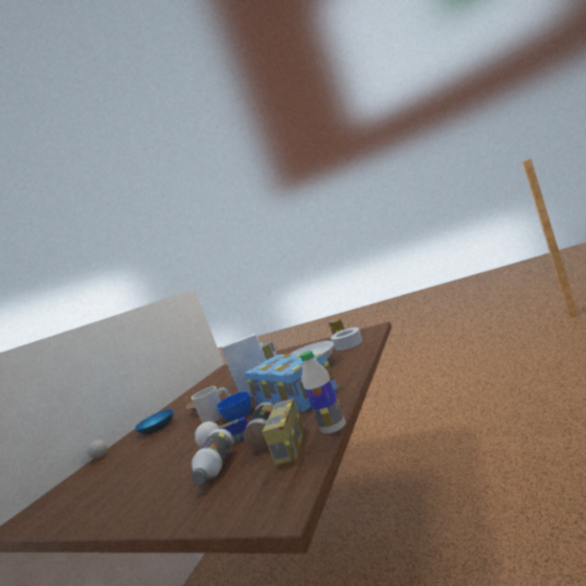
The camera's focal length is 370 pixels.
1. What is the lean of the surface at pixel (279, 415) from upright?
about 89 degrees
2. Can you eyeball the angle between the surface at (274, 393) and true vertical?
about 0 degrees
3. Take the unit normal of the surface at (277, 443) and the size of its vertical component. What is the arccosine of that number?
about 90 degrees
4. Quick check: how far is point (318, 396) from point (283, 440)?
about 119 millimeters
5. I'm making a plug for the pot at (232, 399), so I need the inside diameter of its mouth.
about 102 millimeters
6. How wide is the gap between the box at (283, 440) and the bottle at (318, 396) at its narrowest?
about 42 millimeters
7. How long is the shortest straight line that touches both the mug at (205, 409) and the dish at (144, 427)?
about 158 millimeters
